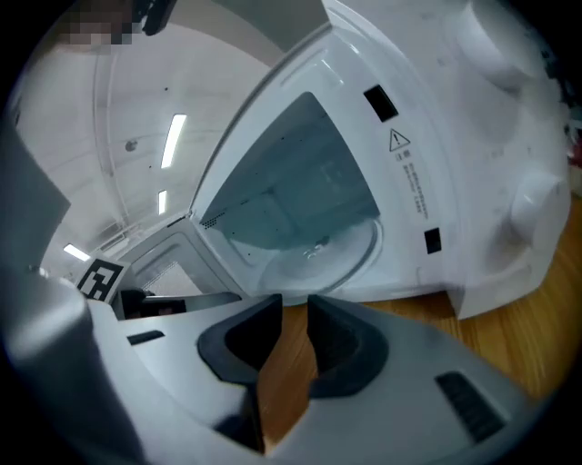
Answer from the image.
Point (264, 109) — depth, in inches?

3.4 in.

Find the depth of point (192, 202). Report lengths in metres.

0.205 m.

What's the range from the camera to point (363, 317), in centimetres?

6.2 cm.

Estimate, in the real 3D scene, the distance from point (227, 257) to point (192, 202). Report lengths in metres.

0.130 m.

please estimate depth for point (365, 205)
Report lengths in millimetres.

318 mm.

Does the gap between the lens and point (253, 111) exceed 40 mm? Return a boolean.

True

